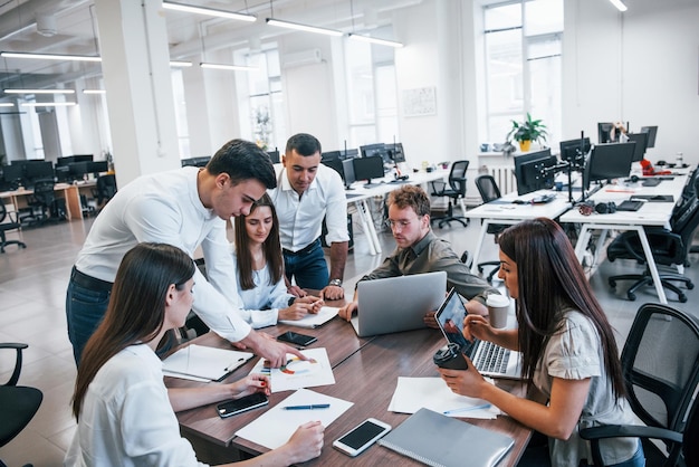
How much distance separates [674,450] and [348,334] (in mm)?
1102

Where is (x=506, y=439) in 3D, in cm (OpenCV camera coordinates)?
(38, 50, 130)

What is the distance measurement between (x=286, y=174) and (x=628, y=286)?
338 centimetres

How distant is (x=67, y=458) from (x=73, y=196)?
11.0m

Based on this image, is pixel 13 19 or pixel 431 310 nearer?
pixel 431 310

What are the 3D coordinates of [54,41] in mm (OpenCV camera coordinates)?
(-6715, -4354, 12117)

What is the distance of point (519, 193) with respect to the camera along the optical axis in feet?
16.3

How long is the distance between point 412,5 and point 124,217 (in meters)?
7.83

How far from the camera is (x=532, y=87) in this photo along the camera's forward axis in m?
8.63

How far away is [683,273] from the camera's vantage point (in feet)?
16.2

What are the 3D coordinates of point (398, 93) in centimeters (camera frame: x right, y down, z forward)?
(83, -239, 907)

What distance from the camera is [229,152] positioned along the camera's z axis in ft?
5.89

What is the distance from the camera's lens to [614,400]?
57.4 inches

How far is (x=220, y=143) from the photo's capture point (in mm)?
12453

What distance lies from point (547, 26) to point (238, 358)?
8.13m

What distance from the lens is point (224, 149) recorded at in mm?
1840

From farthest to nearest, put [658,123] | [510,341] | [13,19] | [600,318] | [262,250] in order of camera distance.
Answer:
[13,19]
[658,123]
[262,250]
[510,341]
[600,318]

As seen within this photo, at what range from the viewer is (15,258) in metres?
7.45

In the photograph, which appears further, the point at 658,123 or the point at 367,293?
the point at 658,123

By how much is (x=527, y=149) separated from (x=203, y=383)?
7381mm

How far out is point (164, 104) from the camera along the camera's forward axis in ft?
17.6

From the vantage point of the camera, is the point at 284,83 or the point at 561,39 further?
the point at 284,83

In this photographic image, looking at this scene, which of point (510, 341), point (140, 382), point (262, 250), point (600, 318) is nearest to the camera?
point (140, 382)
